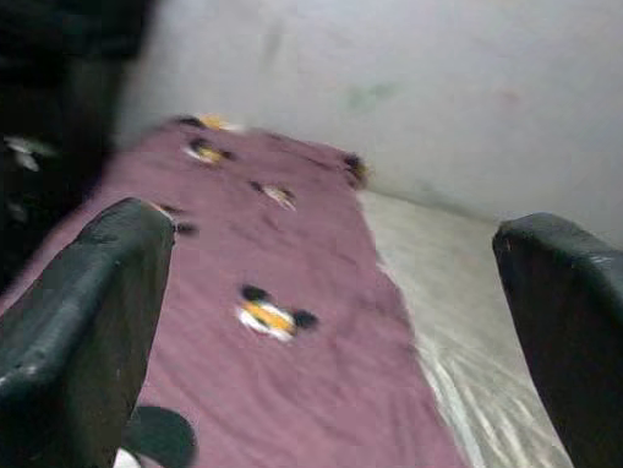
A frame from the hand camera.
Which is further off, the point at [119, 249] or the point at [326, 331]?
The point at [326, 331] is the farther one.

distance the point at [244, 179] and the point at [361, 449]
About 743mm.

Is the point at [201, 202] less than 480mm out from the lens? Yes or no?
no

